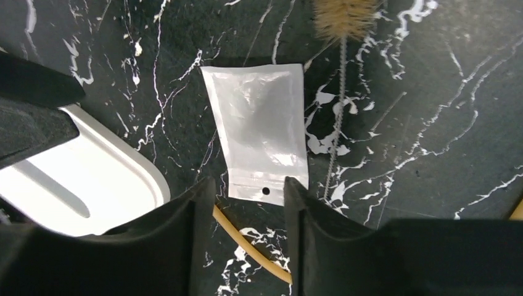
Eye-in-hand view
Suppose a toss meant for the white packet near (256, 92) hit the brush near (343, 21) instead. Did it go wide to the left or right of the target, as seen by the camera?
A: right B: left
A
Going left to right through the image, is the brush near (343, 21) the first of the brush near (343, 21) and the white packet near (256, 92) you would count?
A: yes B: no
B
